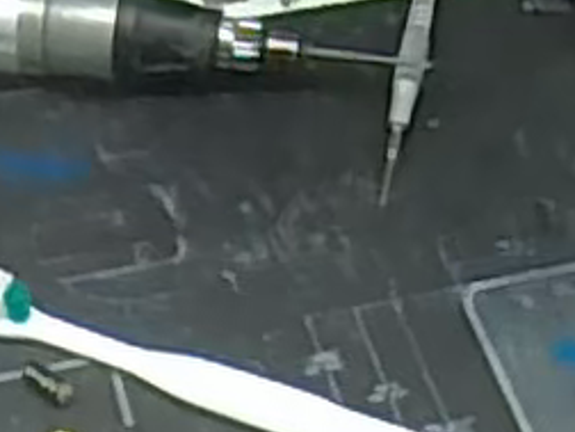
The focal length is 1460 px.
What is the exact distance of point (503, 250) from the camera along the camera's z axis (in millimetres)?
434

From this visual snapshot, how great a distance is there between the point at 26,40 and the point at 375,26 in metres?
0.119

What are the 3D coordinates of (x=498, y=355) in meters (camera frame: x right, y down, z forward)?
(0.058, 0.039, 0.408)

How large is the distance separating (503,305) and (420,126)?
0.232 ft

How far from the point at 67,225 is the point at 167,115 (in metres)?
0.054

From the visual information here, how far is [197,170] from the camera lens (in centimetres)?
44.6

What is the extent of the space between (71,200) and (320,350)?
9.0cm

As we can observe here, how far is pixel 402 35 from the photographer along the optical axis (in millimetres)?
485

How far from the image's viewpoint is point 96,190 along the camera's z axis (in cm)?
43.8

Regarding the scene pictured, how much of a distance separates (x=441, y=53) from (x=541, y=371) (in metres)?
0.126

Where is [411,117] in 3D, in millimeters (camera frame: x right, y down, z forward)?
(39, -31, 462)

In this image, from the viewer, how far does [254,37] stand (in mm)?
456

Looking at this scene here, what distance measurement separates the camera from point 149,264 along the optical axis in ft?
1.384

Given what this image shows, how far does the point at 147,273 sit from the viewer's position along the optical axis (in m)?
0.419

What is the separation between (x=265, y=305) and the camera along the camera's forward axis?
0.414 meters

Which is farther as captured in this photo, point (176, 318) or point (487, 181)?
point (487, 181)

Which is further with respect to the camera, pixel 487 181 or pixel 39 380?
pixel 487 181

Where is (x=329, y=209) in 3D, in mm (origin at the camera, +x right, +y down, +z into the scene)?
(13, -2, 439)

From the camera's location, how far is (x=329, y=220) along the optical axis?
43.6cm

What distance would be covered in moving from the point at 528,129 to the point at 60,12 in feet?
0.495
